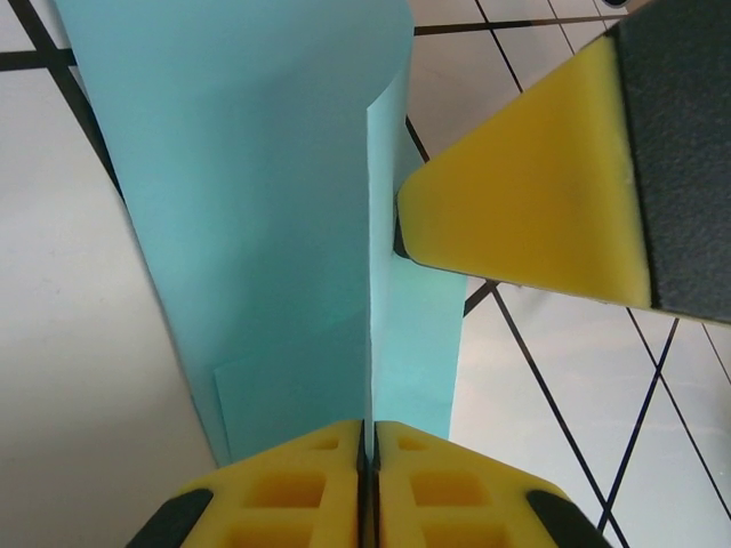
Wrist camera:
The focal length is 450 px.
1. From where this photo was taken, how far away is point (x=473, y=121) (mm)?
189 mm
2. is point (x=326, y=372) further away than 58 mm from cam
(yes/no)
yes
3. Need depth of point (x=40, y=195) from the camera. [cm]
8.4 cm
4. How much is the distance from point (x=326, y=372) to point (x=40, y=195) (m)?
0.072 m
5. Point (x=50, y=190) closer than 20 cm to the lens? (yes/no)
yes
